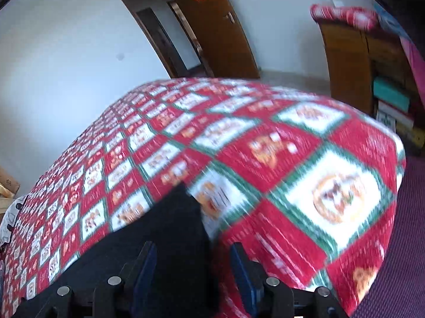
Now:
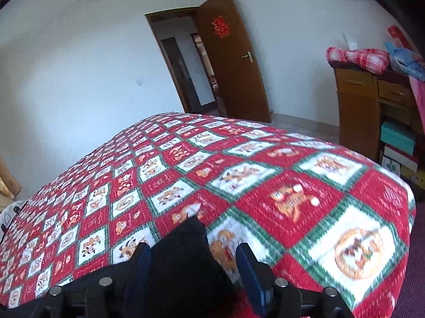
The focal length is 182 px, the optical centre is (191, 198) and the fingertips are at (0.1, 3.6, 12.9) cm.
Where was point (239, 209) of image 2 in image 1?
[220, 162]
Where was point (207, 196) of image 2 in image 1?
[191, 154]
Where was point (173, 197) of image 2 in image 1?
[162, 160]
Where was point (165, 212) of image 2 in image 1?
[155, 175]
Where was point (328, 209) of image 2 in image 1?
[306, 154]
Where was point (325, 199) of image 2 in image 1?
[302, 145]
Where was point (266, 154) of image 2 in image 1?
[247, 108]
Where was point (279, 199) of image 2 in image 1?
[256, 149]
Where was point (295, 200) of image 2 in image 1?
[273, 149]
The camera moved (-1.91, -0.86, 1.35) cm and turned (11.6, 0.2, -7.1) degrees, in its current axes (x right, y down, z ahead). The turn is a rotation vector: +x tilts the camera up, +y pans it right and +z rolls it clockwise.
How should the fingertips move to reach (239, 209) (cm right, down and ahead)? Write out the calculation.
Match in image 1: (220, 162)
Lens distortion: too large to triangulate
Depth ≈ 19.8 cm
Right of the camera ≈ 5.4 cm
Down from the camera ≈ 1.3 cm
Offset = (right, down, depth) - fingertips = (5.4, 1.3, 19.8) - (0.1, 3.6, 12.9) = (5.3, -2.3, 6.9) cm
Between the fingers? no
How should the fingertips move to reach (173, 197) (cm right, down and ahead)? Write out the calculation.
Match in image 1: (162, 160)
Lens distortion: small
With the camera's turn undone = (162, 160) rotated by (-11.6, -0.2, 7.1) degrees = (165, 194)
Parallax in x = 165 - 173 = -8 px, too small to triangulate
Depth ≈ 32.3 cm
Right of the camera = (x - centre x) * depth / focal length = (173 - 191) * 32.3 / 182 = -3.2 cm
Down from the camera = (y - centre y) * depth / focal length = (197 - 198) * 32.3 / 182 = -0.2 cm
Offset = (right, down, depth) - fingertips = (-3.2, -0.2, 32.3) - (0.1, 3.6, 12.9) = (-3.3, -3.8, 19.4) cm
Between the fingers? no
